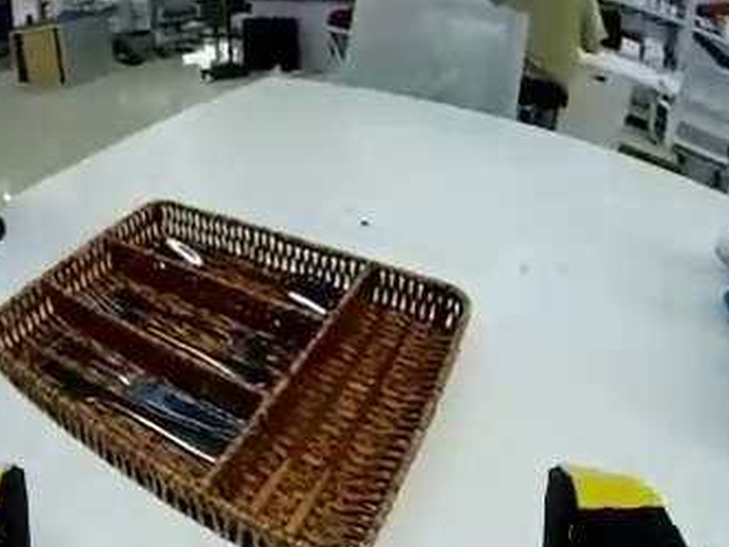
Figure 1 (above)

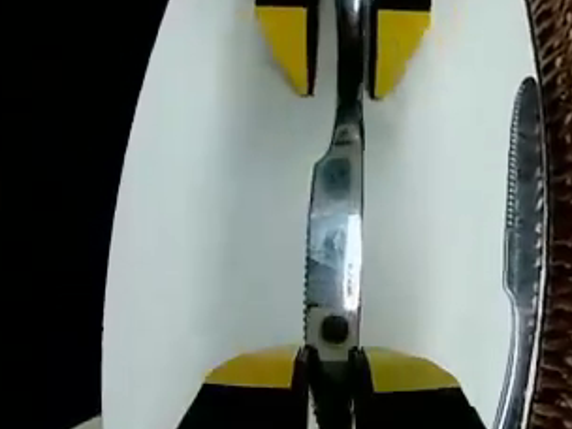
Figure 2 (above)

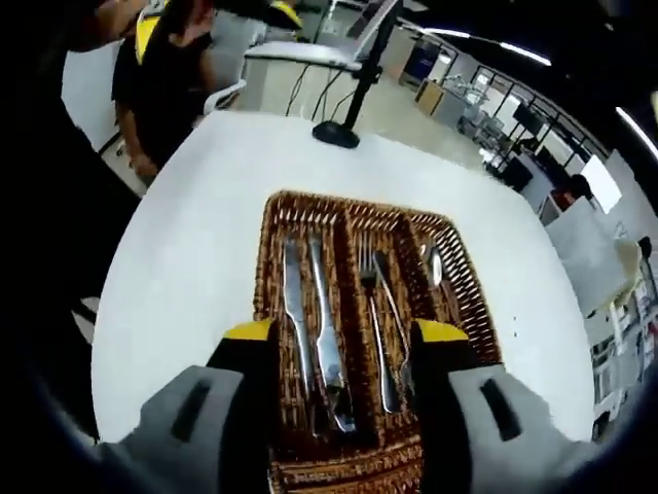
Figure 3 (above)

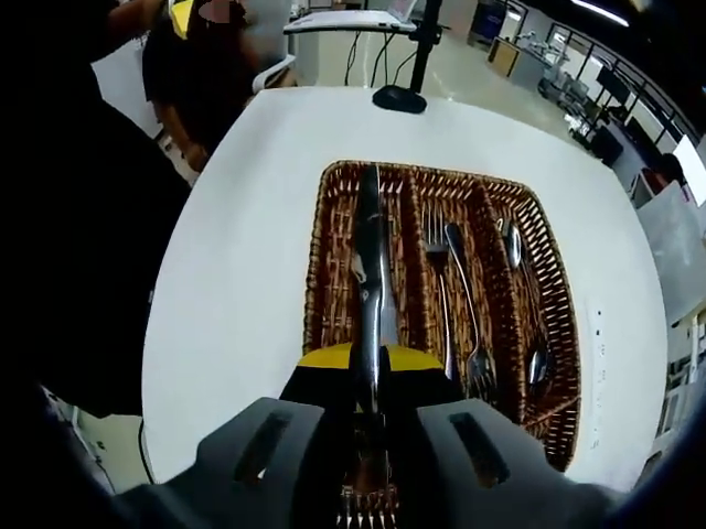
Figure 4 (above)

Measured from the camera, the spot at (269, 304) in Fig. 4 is 20 centimetres away.
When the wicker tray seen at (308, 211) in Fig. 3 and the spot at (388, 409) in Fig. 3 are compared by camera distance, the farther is the wicker tray seen at (308, 211) in Fig. 3.
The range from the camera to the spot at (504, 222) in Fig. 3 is 48 centimetres.
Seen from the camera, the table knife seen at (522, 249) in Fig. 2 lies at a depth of 16 centimetres.
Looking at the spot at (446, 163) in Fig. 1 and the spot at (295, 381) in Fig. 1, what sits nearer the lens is the spot at (295, 381) in Fig. 1.
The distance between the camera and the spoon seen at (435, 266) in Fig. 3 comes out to 26 centimetres.
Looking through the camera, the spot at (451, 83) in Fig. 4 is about 245 centimetres away.
